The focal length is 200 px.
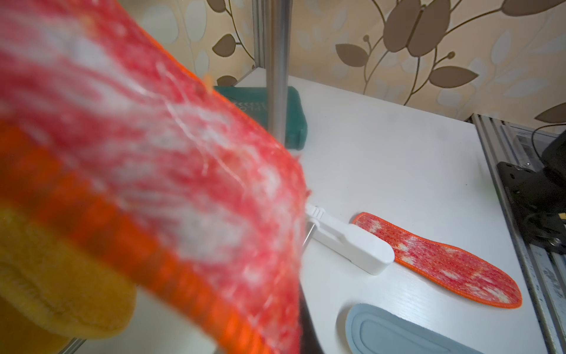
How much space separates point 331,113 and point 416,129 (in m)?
0.229

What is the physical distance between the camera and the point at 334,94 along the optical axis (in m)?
0.630

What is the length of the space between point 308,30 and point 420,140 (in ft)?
1.553

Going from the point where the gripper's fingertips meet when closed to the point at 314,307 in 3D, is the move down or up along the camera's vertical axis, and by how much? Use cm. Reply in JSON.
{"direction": "down", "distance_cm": 11.6}

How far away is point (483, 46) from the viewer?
0.505 meters

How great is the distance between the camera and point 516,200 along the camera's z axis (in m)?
0.382

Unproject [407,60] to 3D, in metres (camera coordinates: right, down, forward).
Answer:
(0.375, -0.324, 0.590)

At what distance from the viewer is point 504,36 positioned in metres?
0.479

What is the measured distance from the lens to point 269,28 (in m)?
0.167

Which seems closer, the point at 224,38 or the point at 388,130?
the point at 388,130

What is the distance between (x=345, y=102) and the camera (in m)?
0.602

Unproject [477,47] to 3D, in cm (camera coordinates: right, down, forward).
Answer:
(50.6, -31.2, 51.2)

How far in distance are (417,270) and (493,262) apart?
136 mm

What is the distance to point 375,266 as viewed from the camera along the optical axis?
0.281 m

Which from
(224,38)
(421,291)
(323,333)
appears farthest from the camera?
(224,38)

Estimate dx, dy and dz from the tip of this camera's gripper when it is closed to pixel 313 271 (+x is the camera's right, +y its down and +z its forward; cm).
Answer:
(4.6, 8.4, 19.9)

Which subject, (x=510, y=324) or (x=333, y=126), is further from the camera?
(x=333, y=126)

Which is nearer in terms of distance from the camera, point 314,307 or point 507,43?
point 314,307

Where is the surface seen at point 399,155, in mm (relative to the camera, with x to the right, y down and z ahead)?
(274, -44, 461)

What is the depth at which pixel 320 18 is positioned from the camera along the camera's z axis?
61.4cm

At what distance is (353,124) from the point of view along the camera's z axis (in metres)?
0.531

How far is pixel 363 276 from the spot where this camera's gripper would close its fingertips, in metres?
0.249

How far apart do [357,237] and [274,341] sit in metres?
0.254

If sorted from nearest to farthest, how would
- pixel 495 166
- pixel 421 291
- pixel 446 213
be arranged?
pixel 421 291 < pixel 446 213 < pixel 495 166

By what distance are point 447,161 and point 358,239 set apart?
0.342 m

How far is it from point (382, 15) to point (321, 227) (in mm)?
594

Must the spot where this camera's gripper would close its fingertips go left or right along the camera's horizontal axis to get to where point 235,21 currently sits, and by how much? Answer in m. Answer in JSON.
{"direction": "left", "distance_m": 0.141}
